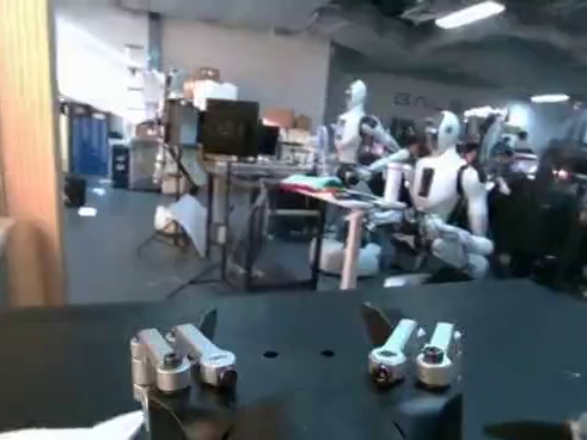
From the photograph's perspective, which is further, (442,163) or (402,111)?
(402,111)

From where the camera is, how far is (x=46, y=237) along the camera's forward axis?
0.988 meters

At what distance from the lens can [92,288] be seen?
8.513 ft

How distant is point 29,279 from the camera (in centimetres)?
103.7

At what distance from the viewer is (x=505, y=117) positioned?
261.5cm

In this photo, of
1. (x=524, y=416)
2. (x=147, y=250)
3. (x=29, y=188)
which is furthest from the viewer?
(x=147, y=250)

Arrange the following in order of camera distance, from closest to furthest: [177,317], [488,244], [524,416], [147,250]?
[524,416] → [177,317] → [488,244] → [147,250]

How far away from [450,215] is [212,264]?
6.052 feet

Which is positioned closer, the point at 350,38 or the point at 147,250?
the point at 147,250

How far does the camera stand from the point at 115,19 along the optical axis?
5.736 meters

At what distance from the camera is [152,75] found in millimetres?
5972

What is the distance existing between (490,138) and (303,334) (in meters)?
2.528

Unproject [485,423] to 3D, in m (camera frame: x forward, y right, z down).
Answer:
(0.418, 0.199, 0.212)

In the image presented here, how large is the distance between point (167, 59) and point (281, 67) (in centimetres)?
175.2

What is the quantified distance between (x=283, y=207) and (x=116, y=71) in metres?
3.647

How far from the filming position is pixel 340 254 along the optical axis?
10.096ft

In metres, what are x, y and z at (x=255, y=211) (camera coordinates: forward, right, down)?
(2.460, -0.242, -0.056)

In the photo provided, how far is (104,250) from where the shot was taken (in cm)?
334.3

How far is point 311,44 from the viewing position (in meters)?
6.223

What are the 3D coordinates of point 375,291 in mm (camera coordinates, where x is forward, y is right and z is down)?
(739, 151, 132)

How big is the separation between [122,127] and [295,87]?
281.6 centimetres

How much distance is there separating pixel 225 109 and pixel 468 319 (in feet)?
6.708

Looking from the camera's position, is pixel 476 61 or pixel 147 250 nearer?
pixel 147 250
